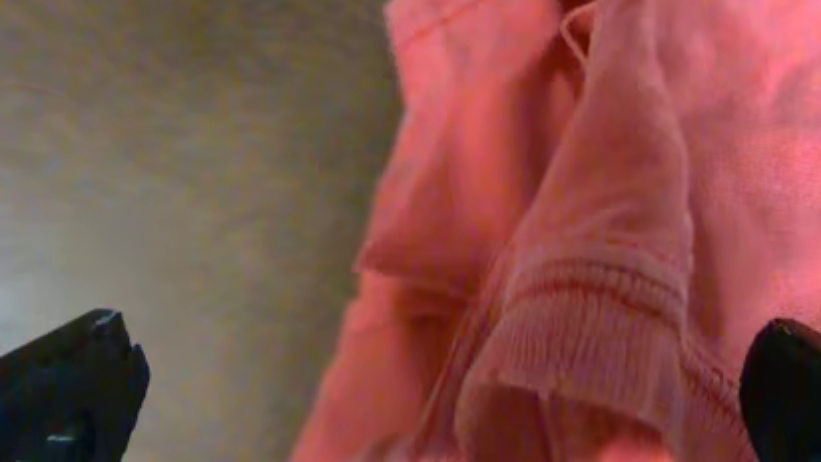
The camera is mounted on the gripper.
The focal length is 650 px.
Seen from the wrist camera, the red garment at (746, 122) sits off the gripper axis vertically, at 3 cm up.
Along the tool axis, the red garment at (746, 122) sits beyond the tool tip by 4 cm.
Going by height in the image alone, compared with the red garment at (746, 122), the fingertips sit lower.
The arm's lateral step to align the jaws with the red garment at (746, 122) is 5 cm to the right.
